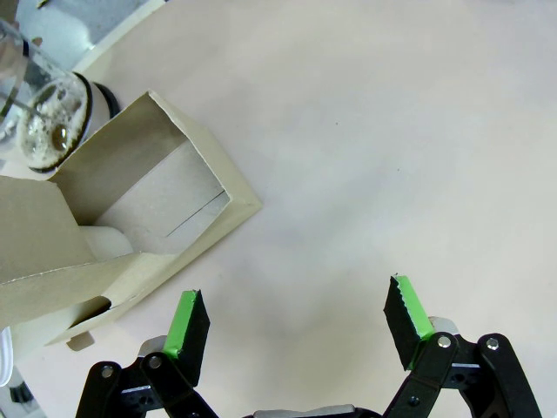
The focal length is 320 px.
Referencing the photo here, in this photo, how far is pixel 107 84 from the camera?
0.903 ft

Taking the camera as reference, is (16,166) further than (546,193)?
Yes

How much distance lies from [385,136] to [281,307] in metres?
0.157

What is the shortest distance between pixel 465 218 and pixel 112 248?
0.936 ft

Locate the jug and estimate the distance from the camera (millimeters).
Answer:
(43, 123), 180 millimeters

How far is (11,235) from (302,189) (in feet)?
0.642

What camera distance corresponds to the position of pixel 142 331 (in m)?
0.252

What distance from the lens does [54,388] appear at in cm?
26.6

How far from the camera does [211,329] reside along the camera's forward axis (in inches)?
9.61

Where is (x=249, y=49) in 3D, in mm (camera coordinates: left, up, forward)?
(26, 146, 255)

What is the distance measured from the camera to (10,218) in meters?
0.107

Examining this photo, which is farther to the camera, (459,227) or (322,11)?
(322,11)

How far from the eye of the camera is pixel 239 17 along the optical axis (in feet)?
0.849

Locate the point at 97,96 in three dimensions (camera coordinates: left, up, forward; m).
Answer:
(0.152, 0.099, 0.224)

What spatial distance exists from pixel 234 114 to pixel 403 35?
0.552 feet

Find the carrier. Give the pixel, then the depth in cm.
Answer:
(156, 197), 25.8 cm

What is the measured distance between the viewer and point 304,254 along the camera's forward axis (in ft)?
0.780

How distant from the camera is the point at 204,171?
0.253 metres

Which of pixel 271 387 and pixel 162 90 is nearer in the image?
pixel 271 387
